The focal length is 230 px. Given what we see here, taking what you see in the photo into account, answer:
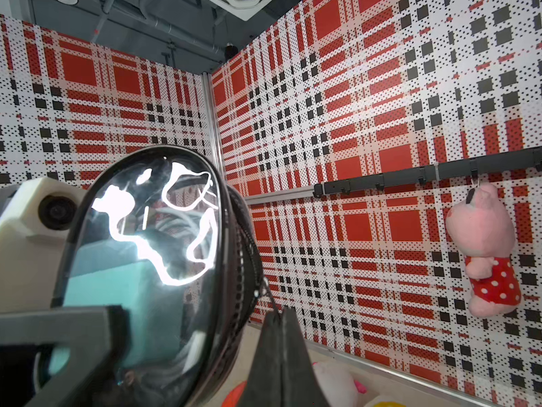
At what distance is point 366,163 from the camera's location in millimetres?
562

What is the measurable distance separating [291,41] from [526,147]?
0.585 meters

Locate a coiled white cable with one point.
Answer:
(176, 218)

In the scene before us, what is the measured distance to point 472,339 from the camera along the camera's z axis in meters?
0.485

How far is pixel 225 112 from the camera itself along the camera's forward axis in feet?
2.871

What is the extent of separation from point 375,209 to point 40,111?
2.862 ft

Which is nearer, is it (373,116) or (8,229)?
(8,229)

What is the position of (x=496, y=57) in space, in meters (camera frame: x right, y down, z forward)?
(0.401, -0.241, 0.385)

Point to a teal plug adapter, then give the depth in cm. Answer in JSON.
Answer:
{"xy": [119, 282], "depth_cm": 8.3}

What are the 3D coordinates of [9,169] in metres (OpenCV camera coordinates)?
(-0.600, -0.074, 0.542)

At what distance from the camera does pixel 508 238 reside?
1.155 ft

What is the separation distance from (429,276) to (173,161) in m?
0.612

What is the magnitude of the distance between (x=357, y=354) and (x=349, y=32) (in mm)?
818

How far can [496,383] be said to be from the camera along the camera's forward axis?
0.469m

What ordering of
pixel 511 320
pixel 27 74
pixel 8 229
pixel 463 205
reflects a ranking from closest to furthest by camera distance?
pixel 8 229, pixel 463 205, pixel 511 320, pixel 27 74

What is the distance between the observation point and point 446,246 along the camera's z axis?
1.595ft

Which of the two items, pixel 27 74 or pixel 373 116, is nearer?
pixel 373 116

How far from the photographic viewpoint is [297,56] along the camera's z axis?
64.4 centimetres

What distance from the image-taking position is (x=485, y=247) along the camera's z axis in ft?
1.161
